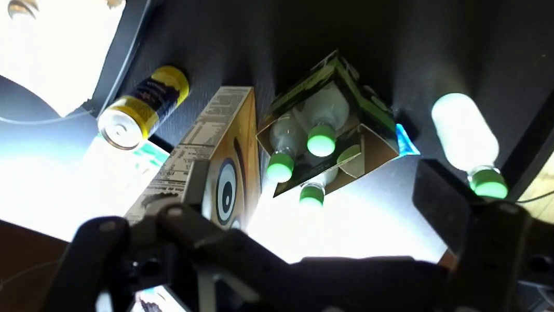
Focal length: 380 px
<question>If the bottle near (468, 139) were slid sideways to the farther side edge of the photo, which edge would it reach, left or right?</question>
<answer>left</answer>
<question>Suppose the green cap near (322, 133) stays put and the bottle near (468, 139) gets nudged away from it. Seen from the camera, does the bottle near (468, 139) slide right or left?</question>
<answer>right</answer>
